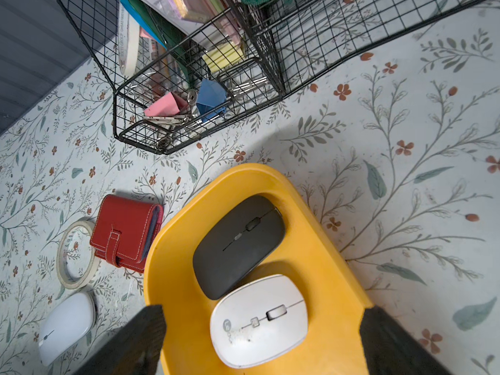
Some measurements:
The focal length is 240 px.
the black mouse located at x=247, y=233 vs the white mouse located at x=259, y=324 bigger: black mouse
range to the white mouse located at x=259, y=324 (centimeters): 20
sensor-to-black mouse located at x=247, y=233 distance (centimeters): 23
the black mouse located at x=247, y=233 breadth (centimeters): 6
